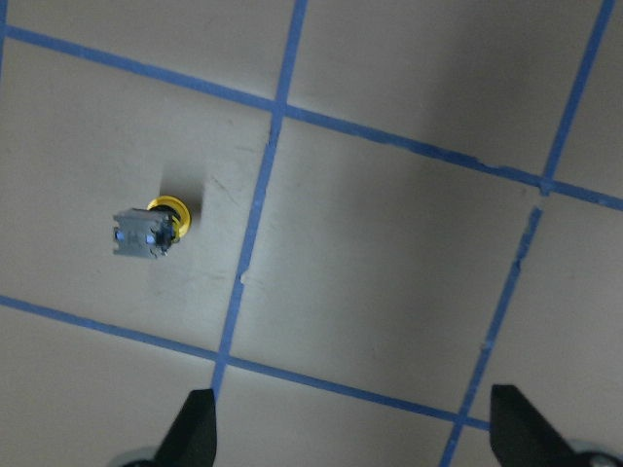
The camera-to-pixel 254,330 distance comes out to 39.2 centimetres.
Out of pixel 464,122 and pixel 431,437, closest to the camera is pixel 464,122.
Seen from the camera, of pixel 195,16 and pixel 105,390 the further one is pixel 105,390.
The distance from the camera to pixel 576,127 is 35.5 centimetres.
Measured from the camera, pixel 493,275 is 38.2 centimetres away.
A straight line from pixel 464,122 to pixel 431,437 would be 28.1 centimetres long.
